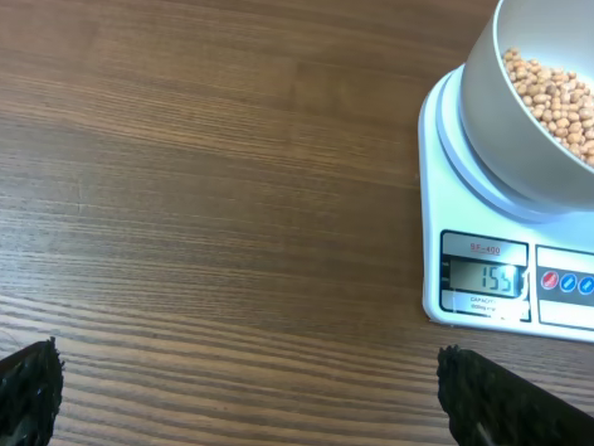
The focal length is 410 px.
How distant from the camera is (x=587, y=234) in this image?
316mm

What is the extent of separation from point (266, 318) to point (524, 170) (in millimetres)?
180

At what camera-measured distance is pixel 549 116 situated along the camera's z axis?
0.308 m

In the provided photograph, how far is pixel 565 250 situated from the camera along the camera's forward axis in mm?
308

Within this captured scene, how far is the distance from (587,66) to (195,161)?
309 mm

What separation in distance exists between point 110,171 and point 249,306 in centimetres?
13.3

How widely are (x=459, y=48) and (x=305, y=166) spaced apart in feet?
0.675

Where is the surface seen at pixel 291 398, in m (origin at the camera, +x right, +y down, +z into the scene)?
(-0.004, 0.107, 0.249)

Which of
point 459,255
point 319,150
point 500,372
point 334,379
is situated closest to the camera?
point 500,372

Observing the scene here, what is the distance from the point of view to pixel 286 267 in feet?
0.909

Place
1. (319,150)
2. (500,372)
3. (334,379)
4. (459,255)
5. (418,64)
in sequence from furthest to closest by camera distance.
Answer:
(418,64)
(319,150)
(459,255)
(334,379)
(500,372)

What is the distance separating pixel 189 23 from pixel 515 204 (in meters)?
0.286

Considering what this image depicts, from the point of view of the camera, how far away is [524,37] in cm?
32.5

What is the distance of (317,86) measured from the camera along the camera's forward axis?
338 millimetres

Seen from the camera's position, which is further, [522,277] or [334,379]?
[522,277]

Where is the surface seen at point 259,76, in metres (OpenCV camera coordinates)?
(-0.031, -0.119, 0.328)

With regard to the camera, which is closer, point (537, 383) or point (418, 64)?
point (537, 383)

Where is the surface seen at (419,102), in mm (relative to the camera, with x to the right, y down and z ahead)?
(103, -102, 356)

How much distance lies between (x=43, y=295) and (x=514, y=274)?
0.309 m

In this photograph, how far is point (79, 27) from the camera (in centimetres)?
30.6

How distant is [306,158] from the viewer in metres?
0.311

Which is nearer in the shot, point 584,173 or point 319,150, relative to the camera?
point 584,173

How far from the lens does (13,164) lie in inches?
10.10
